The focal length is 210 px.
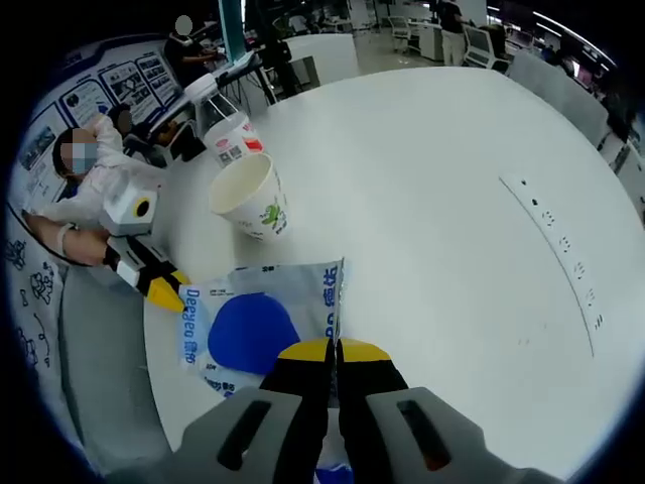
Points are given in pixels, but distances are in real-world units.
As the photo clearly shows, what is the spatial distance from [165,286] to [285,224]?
0.155 metres

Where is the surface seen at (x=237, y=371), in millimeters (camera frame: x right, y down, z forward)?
(-90, 120, 161)

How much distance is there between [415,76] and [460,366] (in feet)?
2.009

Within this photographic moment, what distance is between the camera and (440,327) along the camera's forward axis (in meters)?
0.154

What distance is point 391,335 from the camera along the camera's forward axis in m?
0.162

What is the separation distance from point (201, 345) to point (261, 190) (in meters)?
0.174

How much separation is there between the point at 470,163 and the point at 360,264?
0.205 metres

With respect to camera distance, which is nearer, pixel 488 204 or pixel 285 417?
pixel 285 417

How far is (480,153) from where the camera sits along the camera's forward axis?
9.12 inches

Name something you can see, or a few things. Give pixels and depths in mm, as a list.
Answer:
- cup (249, 197): 159 mm

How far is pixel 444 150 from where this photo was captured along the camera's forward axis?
245 mm

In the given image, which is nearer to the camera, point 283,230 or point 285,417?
point 285,417

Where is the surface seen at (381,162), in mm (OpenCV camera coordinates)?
(63, -105, 253)

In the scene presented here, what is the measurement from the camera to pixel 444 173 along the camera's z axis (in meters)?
0.226

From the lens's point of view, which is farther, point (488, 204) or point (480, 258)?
point (488, 204)

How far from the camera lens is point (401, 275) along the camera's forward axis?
0.603ft

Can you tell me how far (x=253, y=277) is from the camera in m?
0.202

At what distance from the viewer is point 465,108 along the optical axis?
0.958 ft
